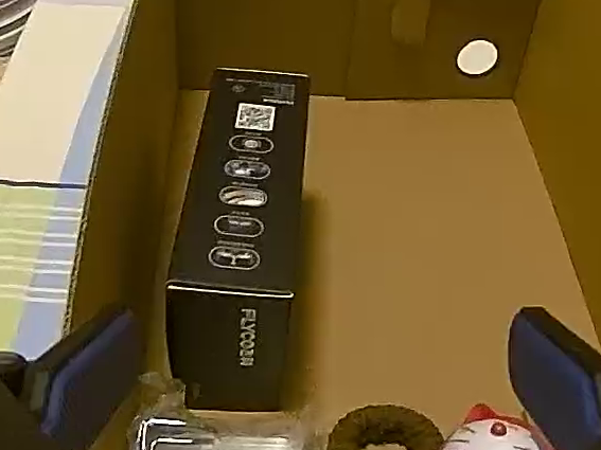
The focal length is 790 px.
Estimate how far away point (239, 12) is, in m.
0.430
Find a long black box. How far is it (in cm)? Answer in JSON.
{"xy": [231, 287], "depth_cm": 25.8}
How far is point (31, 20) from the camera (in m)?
0.507
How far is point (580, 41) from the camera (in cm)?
38.1
